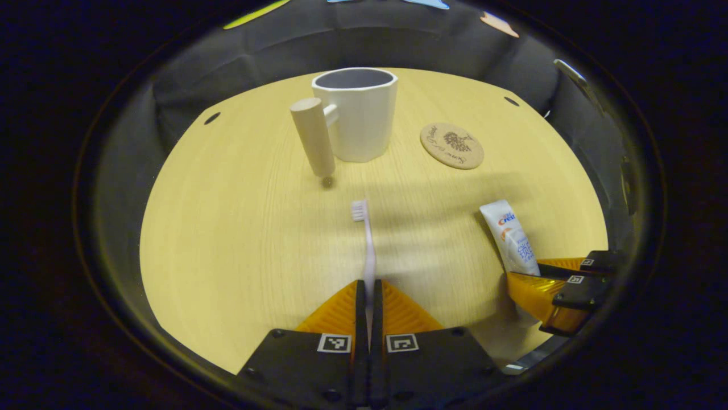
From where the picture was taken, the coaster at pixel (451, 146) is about 8.9 inches away.
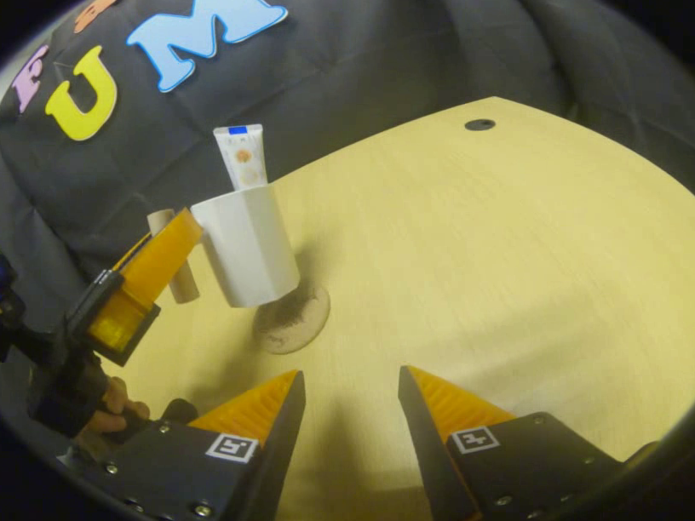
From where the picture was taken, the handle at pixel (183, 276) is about 7.8 inches away.
